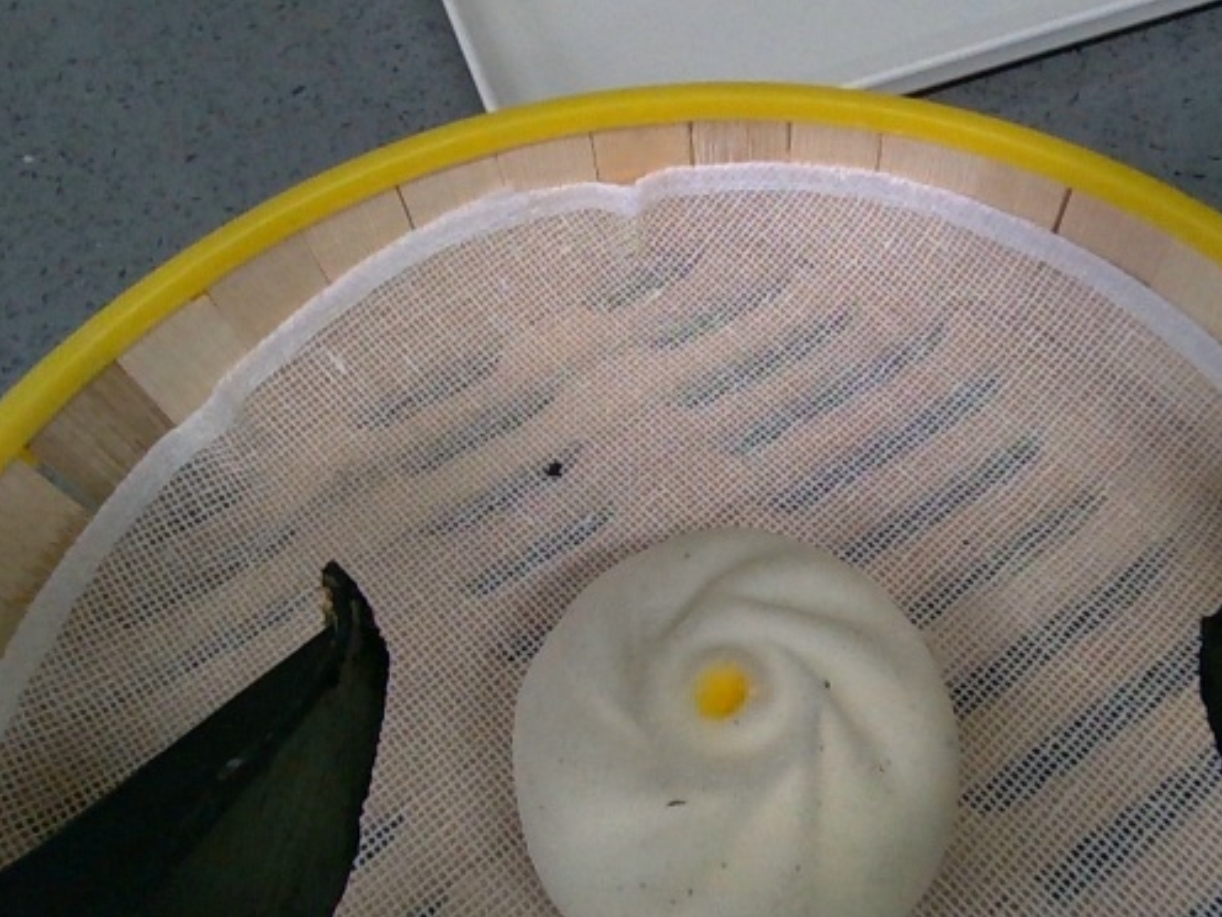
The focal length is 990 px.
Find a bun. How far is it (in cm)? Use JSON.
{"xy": [735, 792], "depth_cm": 10.7}
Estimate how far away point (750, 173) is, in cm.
17.6
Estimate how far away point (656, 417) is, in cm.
17.4
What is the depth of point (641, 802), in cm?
10.9
